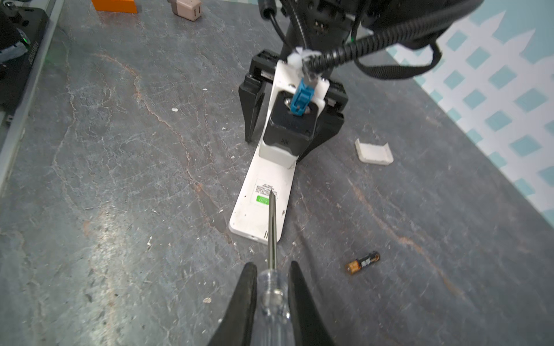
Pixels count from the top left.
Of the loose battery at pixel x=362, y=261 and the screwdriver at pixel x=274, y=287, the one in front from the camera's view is the screwdriver.
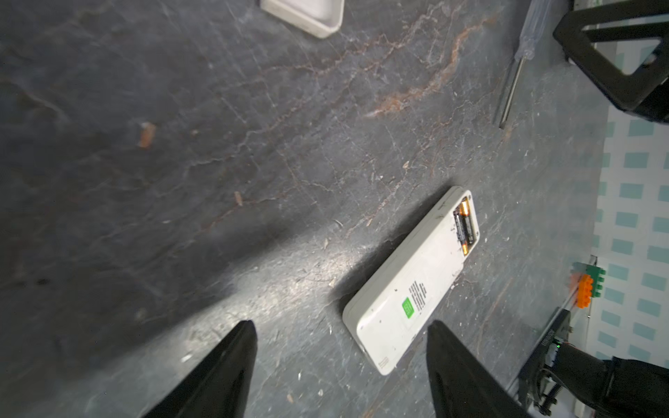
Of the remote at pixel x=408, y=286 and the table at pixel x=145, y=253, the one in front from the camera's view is the table.
